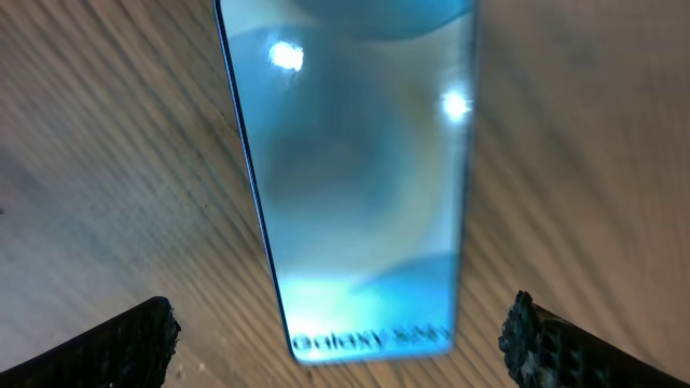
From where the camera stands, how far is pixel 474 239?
0.485 ft

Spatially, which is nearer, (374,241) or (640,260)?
(374,241)

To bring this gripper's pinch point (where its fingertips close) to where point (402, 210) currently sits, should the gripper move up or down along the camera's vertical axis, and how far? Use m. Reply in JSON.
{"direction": "up", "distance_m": 0.028}

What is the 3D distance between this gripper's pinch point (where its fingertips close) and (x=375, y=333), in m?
0.068

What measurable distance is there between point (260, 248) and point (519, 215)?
10.8 cm

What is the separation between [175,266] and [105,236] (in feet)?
0.097

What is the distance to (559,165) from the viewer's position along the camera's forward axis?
0.443 feet

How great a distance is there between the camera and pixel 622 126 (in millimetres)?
129

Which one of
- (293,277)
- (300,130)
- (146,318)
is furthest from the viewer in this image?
(293,277)

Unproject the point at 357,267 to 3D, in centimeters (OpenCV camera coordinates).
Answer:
(0.5, 2.9, 14.1)

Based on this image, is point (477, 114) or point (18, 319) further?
point (18, 319)

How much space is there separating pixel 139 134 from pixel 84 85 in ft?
0.073

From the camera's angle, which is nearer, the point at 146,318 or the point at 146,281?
the point at 146,318

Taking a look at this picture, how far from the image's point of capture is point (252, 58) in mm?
107

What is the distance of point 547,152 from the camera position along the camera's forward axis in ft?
0.435

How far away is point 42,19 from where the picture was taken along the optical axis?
0.109m

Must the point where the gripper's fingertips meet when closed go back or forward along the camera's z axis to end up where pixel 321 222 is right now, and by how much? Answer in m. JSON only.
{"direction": "forward", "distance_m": 0.037}

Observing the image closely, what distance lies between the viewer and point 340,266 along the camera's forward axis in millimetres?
140

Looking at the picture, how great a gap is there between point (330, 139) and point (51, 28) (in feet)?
0.312

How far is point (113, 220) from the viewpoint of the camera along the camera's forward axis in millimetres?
138

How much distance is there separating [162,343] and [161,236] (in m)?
0.063

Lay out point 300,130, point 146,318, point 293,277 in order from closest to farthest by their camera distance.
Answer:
point 146,318 < point 300,130 < point 293,277

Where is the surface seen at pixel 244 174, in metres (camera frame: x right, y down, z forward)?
(-0.038, -0.008, 0.132)

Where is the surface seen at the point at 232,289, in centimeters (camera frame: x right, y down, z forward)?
(-5.0, 4.2, 15.4)

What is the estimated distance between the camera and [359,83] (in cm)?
11.1

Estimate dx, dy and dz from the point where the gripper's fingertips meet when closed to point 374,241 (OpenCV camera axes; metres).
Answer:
(0.012, -0.015, 0.040)

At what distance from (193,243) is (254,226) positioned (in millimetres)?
27
